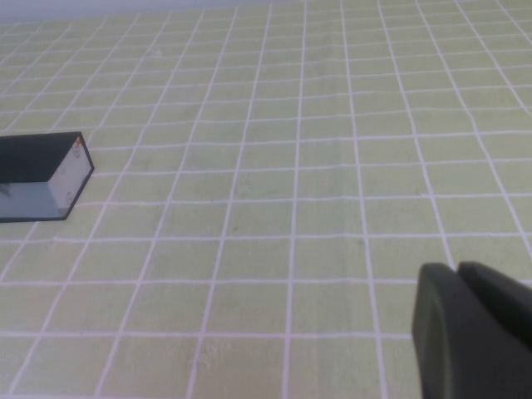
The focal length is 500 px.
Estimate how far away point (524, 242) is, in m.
0.329
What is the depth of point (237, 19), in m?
0.690
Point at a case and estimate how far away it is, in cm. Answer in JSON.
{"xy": [41, 176], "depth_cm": 36.6}
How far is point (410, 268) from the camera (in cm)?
31.9
